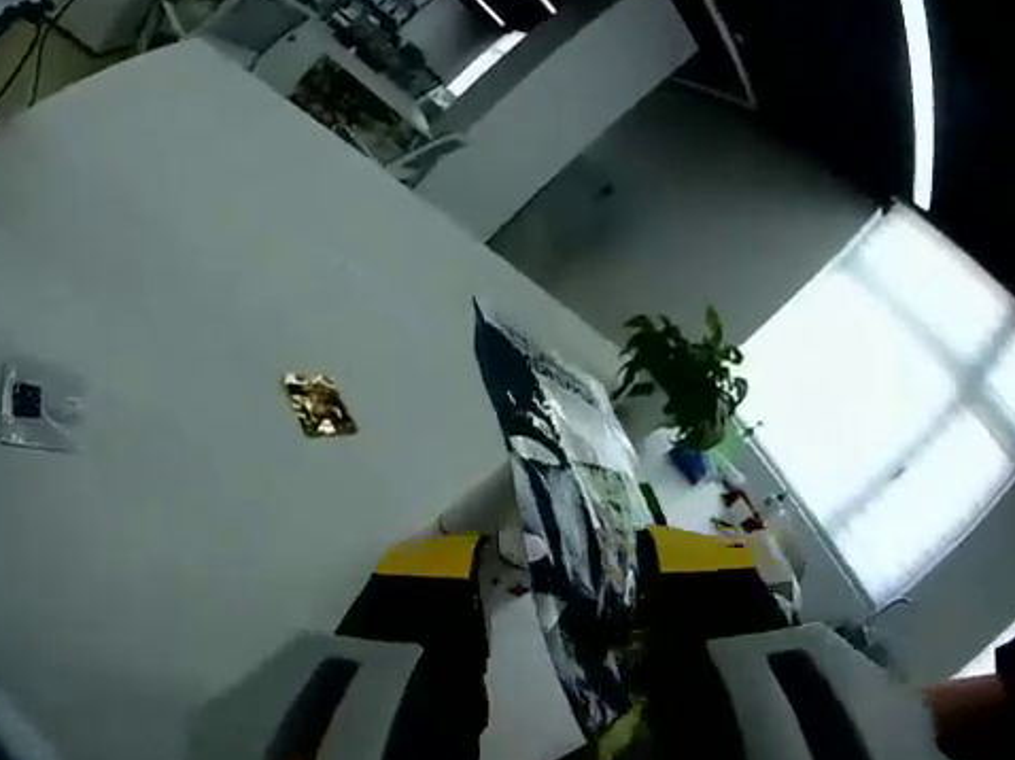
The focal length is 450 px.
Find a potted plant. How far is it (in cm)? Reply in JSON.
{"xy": [691, 370], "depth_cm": 106.0}
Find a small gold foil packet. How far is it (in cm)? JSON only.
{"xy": [315, 395], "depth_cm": 36.2}
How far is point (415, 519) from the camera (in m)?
0.357
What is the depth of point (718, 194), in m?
3.038
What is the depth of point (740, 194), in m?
2.952
